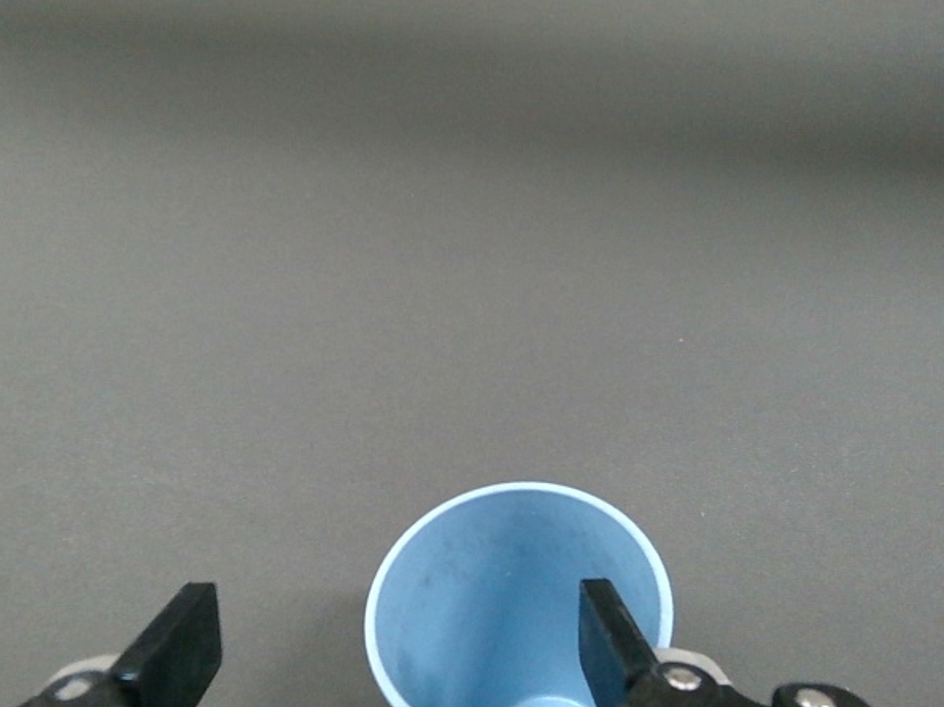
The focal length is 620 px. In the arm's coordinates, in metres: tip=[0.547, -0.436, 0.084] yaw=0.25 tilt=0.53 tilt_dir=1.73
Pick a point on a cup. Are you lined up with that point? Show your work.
Cup: at (472, 607)
Where the gripper would land: (402, 625)
Gap right in the picture ≈ 0.024 m
Gap up in the picture ≈ 0.007 m
Picture right, in the arm's axes = (cos(yaw), sin(yaw)) = (cos(0.25), sin(0.25)) = (0.969, 0.247)
Picture up, in the arm's axes = (-sin(yaw), cos(yaw)) = (-0.247, 0.969)
Move = gap right × picture right + gap up × picture up = 0.024 × (0.969, 0.247) + 0.007 × (-0.247, 0.969) = (0.022, 0.013) m
Goal = tip + move = (0.547, -0.436) + (0.022, 0.013) = (0.569, -0.423) m
Length of the move = √(0.022² + 0.013²) = 0.026 m
Lined up (within 0.02 m)? 0.026 ≥ 0.02, so no
